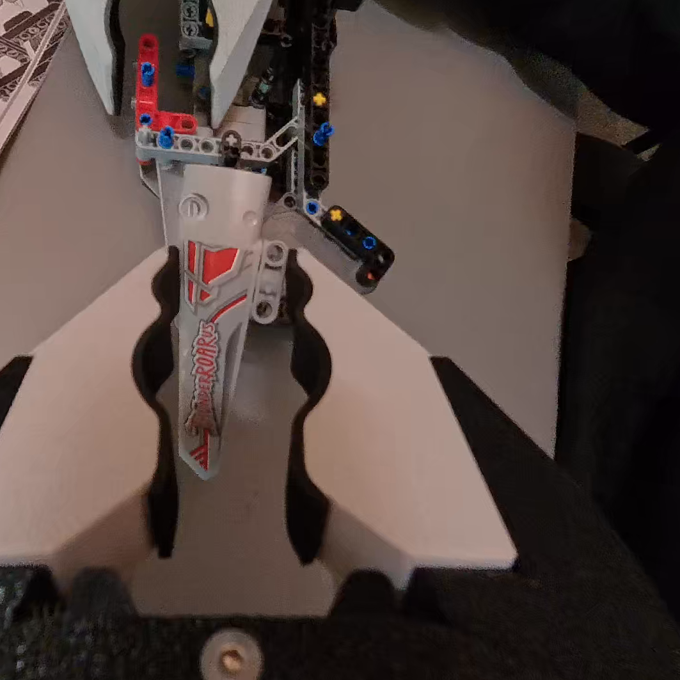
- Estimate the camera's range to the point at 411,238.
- approximately 284mm
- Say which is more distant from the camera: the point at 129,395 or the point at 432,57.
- the point at 432,57
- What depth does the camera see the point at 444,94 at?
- approximately 327mm
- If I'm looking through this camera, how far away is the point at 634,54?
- approximately 335mm
